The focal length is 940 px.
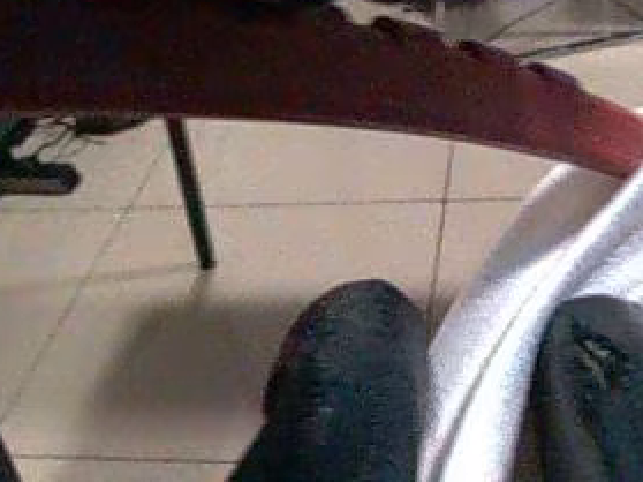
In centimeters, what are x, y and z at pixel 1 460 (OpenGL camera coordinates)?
(-28.3, -19.5, -85.4)

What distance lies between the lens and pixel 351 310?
0.084m

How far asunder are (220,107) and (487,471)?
1.49 inches

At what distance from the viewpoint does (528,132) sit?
0.088 metres

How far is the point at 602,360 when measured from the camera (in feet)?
0.252

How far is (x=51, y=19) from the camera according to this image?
61 mm

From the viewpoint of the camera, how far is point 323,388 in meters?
0.073

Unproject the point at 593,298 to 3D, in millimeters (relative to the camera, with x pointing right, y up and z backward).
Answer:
(26, -6, -89)

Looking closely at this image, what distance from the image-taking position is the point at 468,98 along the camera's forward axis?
0.082 meters

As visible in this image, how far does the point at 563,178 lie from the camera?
10.8 cm

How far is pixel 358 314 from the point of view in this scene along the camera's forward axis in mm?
83

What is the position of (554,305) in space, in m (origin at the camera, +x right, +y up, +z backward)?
(0.023, -0.006, -0.092)

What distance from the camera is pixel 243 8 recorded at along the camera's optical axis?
6.9 cm
